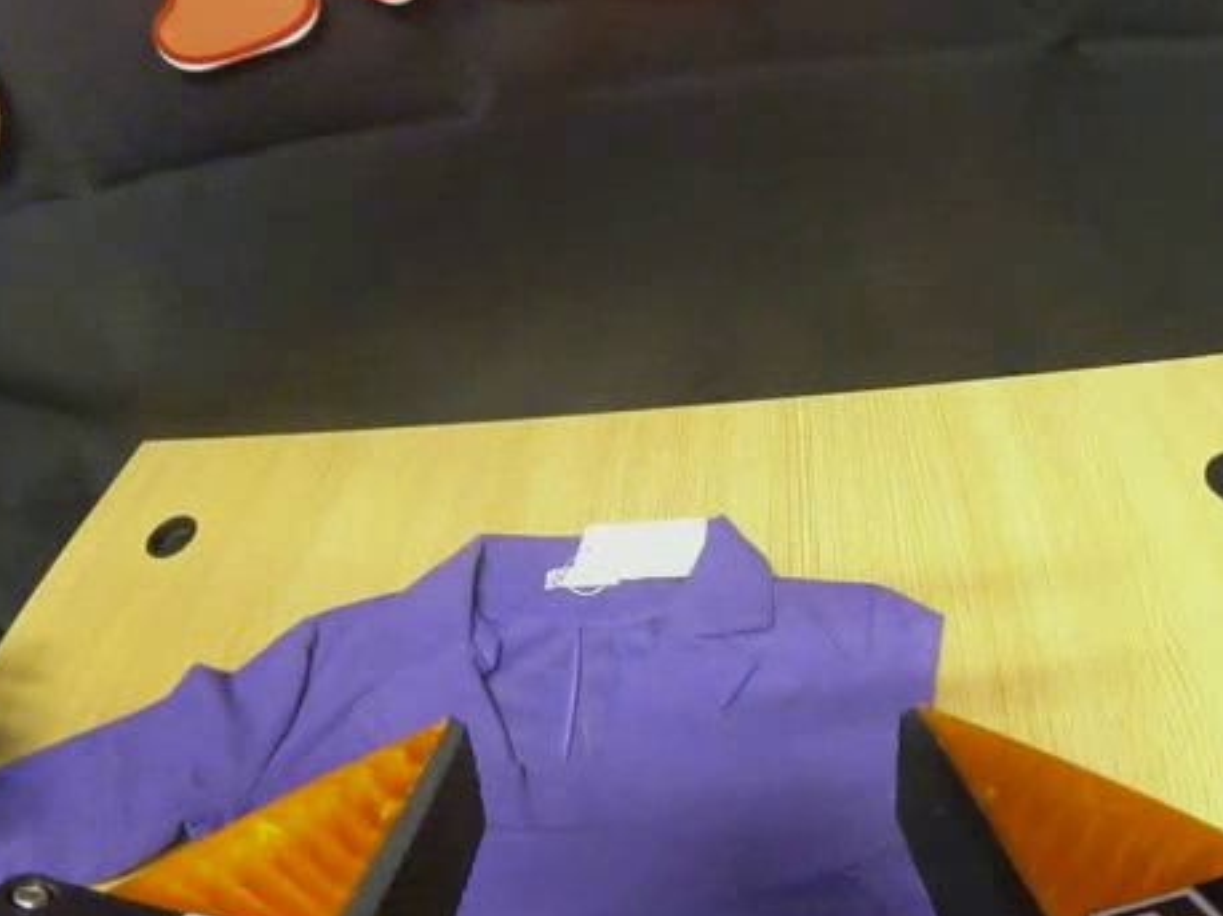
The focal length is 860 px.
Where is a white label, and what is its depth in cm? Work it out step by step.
Location: (636, 548)
Edge pixels: (568, 561), (704, 552)
Size in the image = sqrt((704 - 568)^2 + (561 - 552)^2) = 136 px
Physical size: about 9.0 cm
Distance from the camera = focal length * physical size / size in the image = 860 * 9.0 / 136 = 56.9 cm
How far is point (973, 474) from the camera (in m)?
0.56
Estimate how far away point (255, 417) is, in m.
0.73
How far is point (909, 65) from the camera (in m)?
0.42
